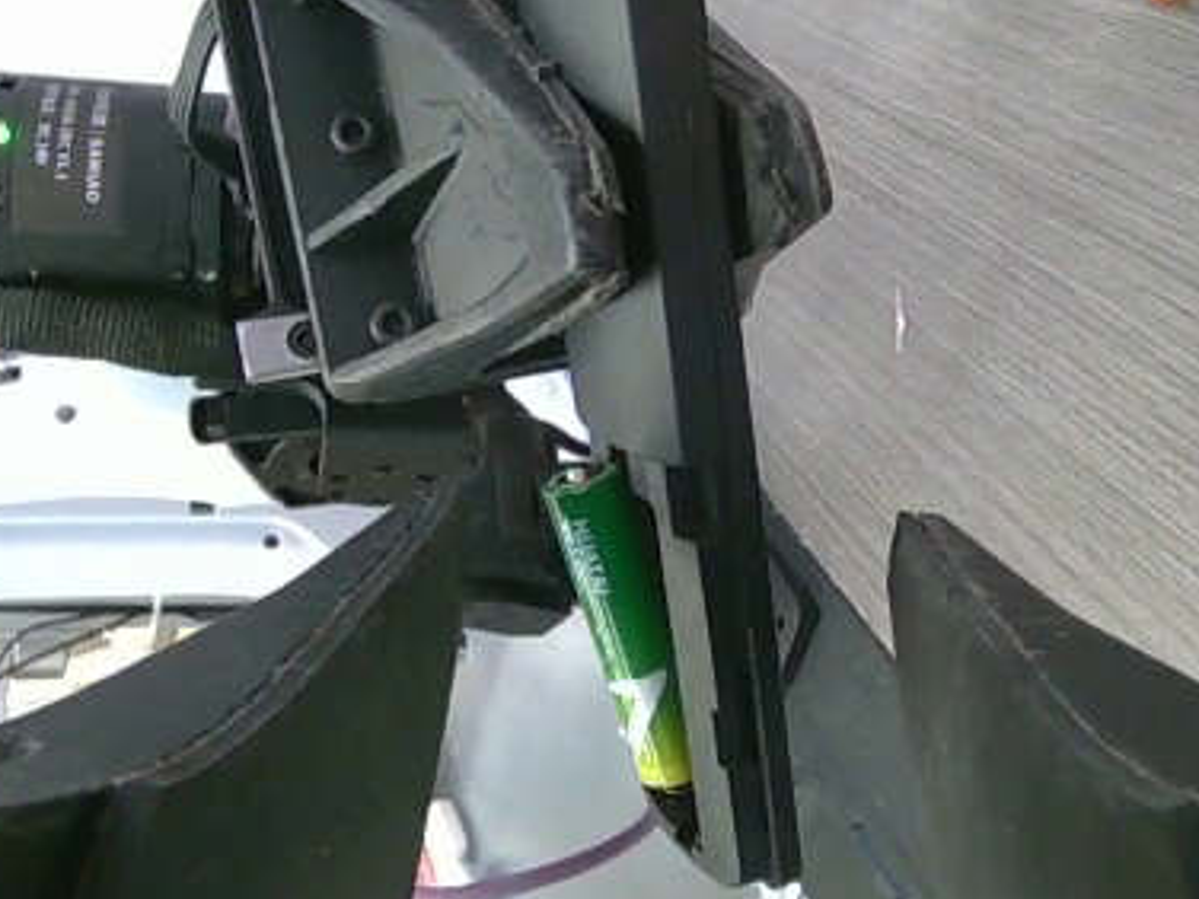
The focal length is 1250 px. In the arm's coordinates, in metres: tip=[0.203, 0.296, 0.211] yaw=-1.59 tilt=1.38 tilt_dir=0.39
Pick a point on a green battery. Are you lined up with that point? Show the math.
Green battery: pixel (623, 629)
Where the gripper would land if it went straight down: (673, 522)
Offset right in the image ≈ -0.013 m
Offset up in the image ≈ -0.012 m
Image right, in the arm's axes = (cos(yaw), sin(yaw)) = (cos(-1.59), sin(-1.59)) = (-0.019, -1.000)
Image up, in the arm's axes = (-sin(yaw), cos(yaw)) = (1.000, -0.019)
Move = offset right × image right + offset up × image up = -0.013 × (-0.019, -1.000) + (-0.012) × (1.000, -0.019) = (-0.012, 0.013) m
Goal = tip + move = (0.203, 0.296) + (-0.012, 0.013) = (0.191, 0.309) m
Length of the move = √((-0.012)² + 0.013²) = 0.018 m
Lined up (within 0.02 m)? 0.018 < 0.02, so yes
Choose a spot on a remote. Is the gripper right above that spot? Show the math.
Remote: pixel (632, 87)
Where the gripper would land if it went straight down: (673, 522)
Offset right in the image ≈ 0.031 m, after correcting for the viewing angle (in raw pixels, the point is left of the landing spot)
Offset up in the image ≈ 0.039 m
Image right, in the arm's axes = (cos(yaw), sin(yaw)) = (cos(-1.59), sin(-1.59)) = (-0.019, -1.000)
Image up, in the arm's axes = (-sin(yaw), cos(yaw)) = (1.000, -0.019)
Move = offset right × image right + offset up × image up = 0.031 × (-0.019, -1.000) + 0.039 × (1.000, -0.019) = (0.038, -0.032) m
Goal = tip + move = (0.203, 0.296) + (0.038, -0.032) = (0.241, 0.264) m
Length of the move = √(0.038² + (-0.032)²) = 0.050 m
Lined up (within 0.02 m)? 0.050 ≥ 0.02, so no
